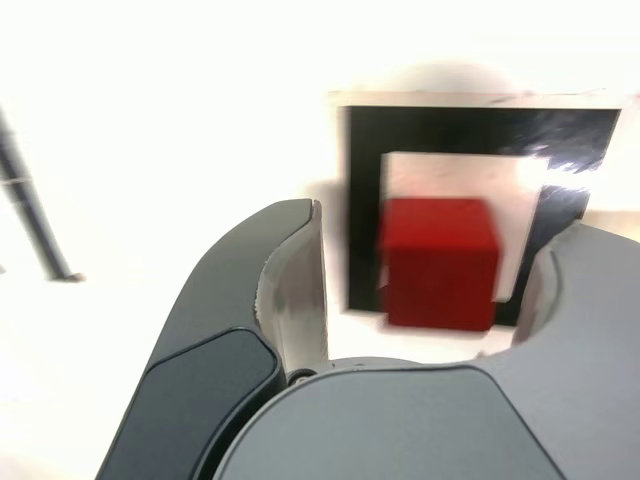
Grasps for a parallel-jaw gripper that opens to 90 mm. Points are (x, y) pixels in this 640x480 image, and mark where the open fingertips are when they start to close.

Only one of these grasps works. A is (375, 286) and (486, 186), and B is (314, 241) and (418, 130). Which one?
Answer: A

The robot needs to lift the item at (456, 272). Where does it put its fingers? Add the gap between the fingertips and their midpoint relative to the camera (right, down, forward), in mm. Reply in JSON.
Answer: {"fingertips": [[360, 245], [513, 253]], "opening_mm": 63, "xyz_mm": [50, 4, 166]}

